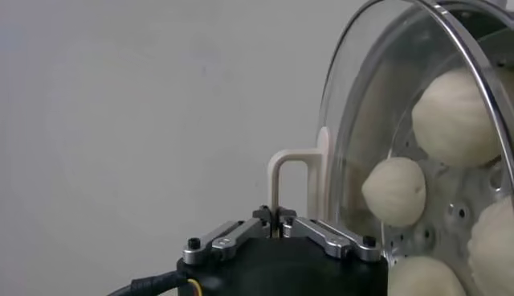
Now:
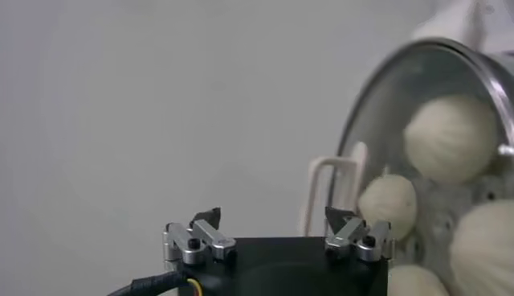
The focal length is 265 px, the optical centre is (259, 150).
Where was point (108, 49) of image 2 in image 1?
[98, 33]
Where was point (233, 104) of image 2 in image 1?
[232, 87]
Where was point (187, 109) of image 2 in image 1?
[184, 95]
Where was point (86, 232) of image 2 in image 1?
[88, 224]
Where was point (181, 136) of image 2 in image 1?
[179, 123]
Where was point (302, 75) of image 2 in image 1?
[304, 54]
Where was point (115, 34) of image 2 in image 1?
[103, 16]
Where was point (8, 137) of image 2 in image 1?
[2, 129]
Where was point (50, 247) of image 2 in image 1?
[54, 239]
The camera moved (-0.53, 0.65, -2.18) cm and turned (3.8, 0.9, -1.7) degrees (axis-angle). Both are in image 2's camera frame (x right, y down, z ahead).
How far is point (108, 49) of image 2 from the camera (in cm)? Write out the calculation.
Same point in image 1: (98, 33)
Lens distortion: small
Corrected for the turn = (98, 33) rotated by (-3.8, -0.9, 1.7) degrees = (100, 48)
Parallax in x = 100 - 108 = -8 px, too small to triangulate
Depth: about 55.3 cm
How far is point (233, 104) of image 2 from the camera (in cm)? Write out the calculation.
Same point in image 1: (232, 87)
Lens distortion: small
Corrected for the turn = (232, 87) rotated by (-3.8, -0.9, 1.7) degrees = (230, 104)
Parallax in x = 230 - 233 = -3 px, too small to triangulate
Depth: about 56.5 cm
